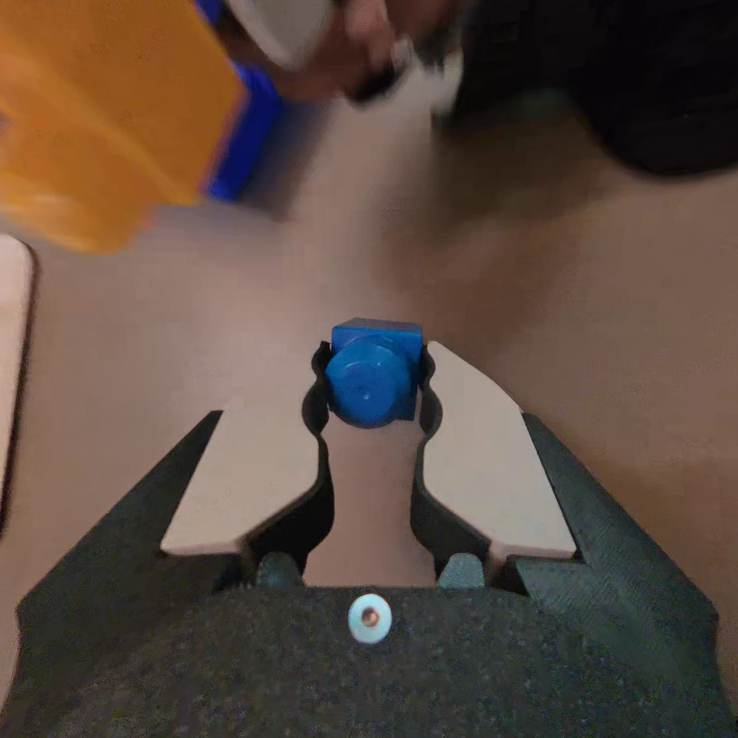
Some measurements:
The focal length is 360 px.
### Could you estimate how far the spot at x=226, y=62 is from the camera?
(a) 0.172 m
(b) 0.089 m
(b)

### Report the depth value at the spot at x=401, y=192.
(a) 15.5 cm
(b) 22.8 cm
(b)

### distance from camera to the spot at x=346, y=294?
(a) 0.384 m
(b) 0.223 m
(b)

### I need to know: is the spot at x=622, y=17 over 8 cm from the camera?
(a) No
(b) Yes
(b)

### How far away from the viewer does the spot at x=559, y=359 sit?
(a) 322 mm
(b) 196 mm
(b)

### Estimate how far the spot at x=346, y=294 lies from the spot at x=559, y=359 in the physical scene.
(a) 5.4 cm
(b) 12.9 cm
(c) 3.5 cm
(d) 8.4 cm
(b)

